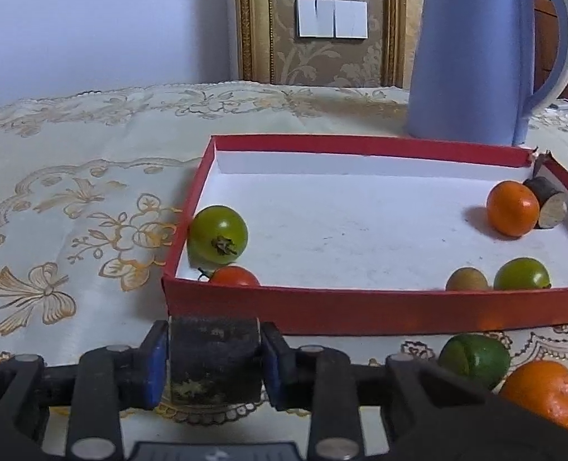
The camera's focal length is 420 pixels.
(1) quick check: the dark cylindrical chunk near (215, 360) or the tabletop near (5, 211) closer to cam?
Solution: The nearer one is the dark cylindrical chunk.
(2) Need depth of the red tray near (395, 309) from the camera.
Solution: Maybe 0.190m.
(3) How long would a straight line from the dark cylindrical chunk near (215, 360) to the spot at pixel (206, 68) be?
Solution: roughly 0.897m
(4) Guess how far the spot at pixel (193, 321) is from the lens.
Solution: The depth is 0.131m.
